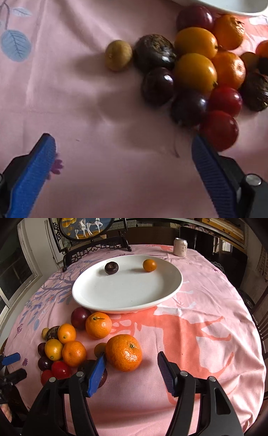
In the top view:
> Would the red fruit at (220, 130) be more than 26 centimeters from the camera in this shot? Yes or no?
No.
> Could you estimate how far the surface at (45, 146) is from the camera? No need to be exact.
Around 10 centimeters.
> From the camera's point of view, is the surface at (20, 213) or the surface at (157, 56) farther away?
the surface at (157, 56)
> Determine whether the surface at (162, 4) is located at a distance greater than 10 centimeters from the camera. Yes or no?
Yes.
